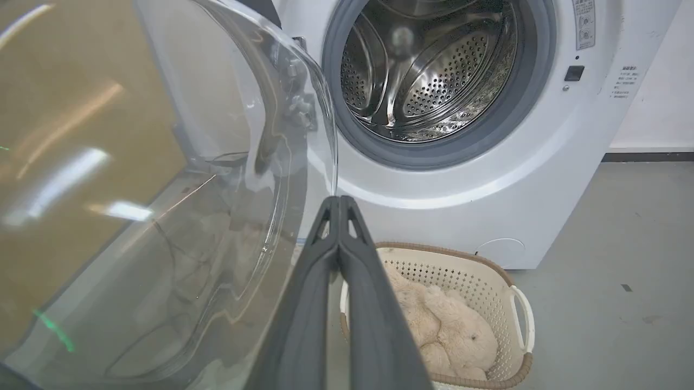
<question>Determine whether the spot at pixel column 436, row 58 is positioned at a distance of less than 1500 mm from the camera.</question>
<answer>yes</answer>
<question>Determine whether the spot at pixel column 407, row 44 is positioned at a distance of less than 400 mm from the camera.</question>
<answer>no</answer>
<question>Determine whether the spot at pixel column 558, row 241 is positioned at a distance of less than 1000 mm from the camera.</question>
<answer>yes</answer>
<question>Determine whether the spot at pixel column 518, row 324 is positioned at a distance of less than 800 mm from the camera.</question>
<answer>yes</answer>
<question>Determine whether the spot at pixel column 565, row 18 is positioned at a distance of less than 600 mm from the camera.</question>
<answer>yes</answer>
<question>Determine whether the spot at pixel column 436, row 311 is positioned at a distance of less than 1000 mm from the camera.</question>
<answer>yes</answer>
